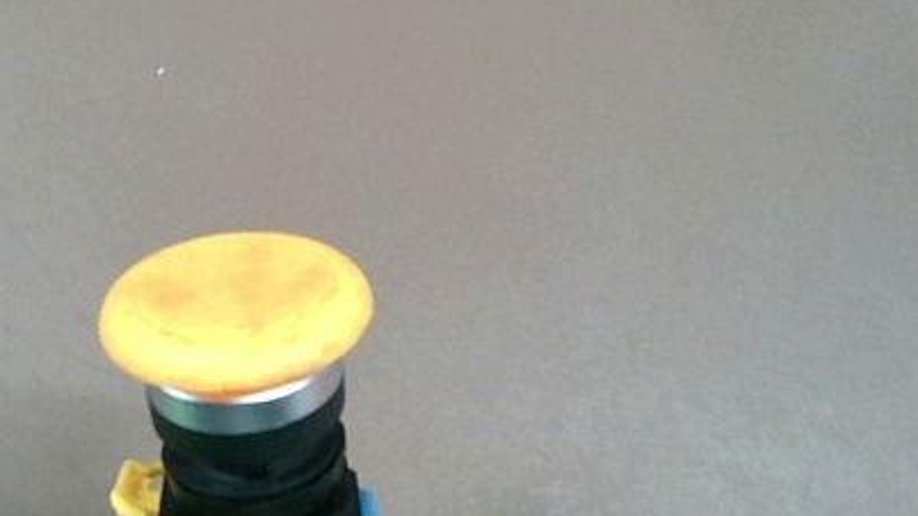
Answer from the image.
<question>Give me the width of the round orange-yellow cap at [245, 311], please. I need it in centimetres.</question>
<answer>around 3.7 cm</answer>
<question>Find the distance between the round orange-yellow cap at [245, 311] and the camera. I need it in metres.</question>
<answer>around 0.121 m</answer>
